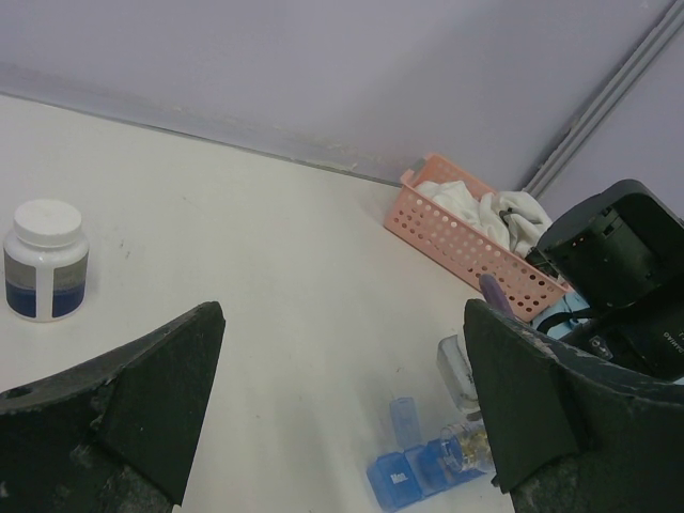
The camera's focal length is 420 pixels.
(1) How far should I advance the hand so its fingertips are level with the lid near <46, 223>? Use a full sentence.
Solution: Looking down the gripper's axis, the fingertips are behind the lid near <46, 223> by 4.6 in.
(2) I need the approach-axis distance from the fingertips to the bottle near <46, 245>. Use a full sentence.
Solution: Depth-wise, along the approach, the bottle near <46, 245> lies in front of the fingers by 4.2 in.
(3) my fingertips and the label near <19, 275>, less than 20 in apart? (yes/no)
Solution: Yes.
